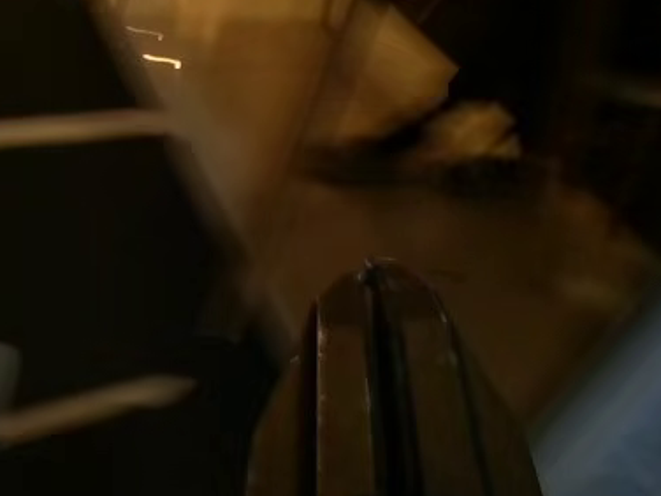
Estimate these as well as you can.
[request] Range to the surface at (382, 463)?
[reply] 0.076 m
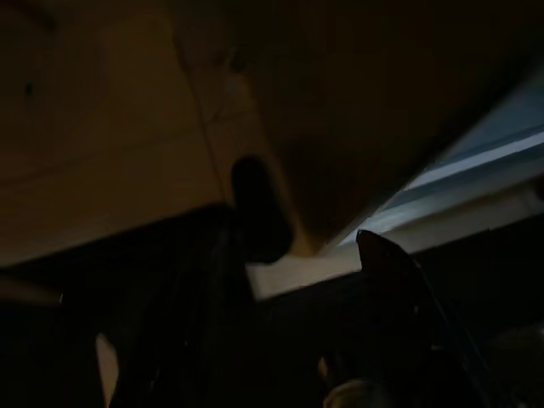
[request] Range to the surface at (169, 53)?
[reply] 0.741 m
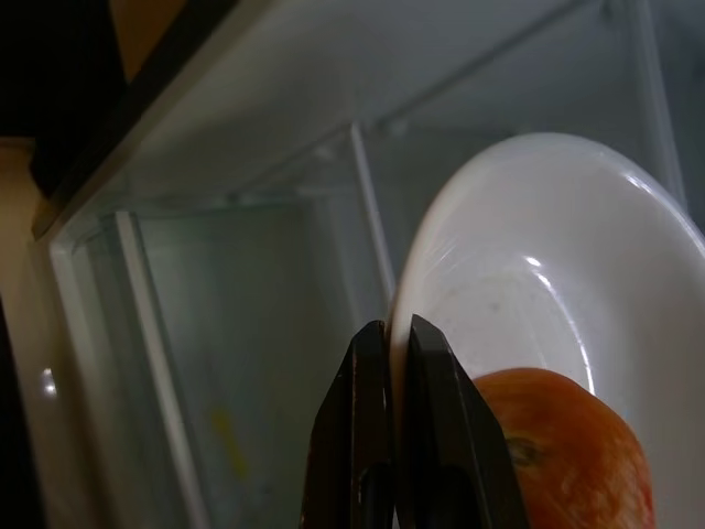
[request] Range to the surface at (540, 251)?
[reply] 0.160 m
